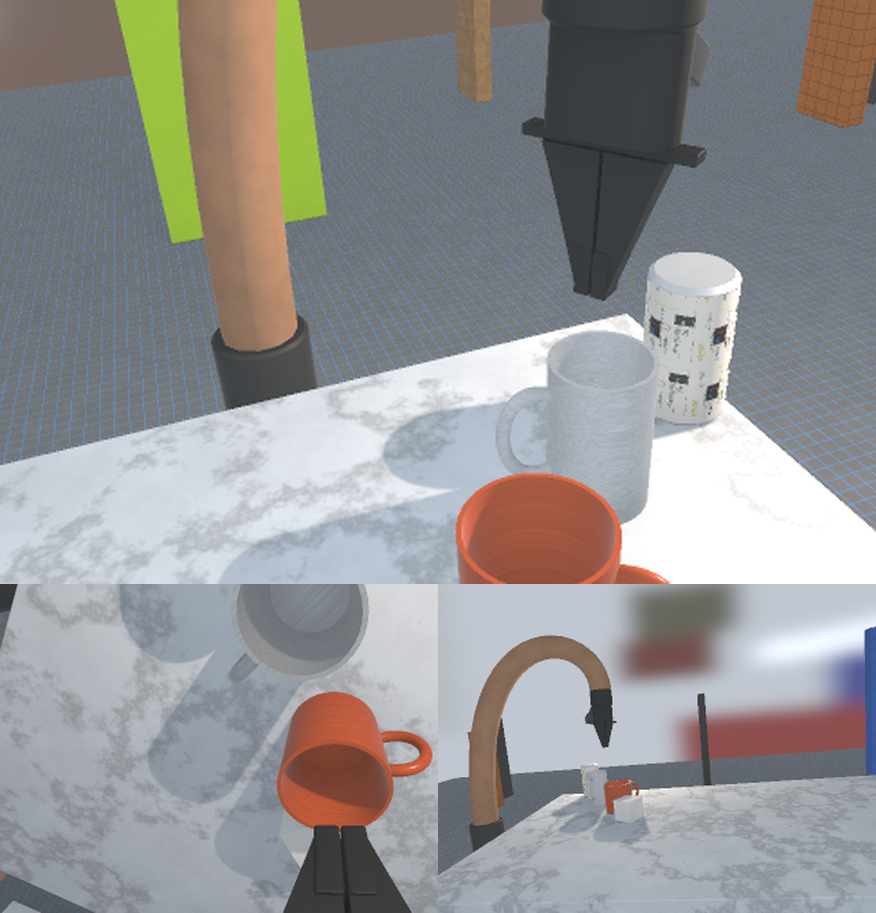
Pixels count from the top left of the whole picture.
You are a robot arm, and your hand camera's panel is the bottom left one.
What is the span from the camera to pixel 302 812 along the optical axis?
268 millimetres

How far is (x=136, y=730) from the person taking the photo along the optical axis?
37.3cm

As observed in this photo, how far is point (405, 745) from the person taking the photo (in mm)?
289

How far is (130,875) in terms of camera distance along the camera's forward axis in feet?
1.68

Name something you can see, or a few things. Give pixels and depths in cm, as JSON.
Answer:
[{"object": "mug", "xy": [298, 610], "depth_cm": 25.3}]

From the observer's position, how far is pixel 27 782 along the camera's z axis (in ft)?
1.50

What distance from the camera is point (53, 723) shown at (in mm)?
398

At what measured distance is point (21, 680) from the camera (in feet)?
1.24
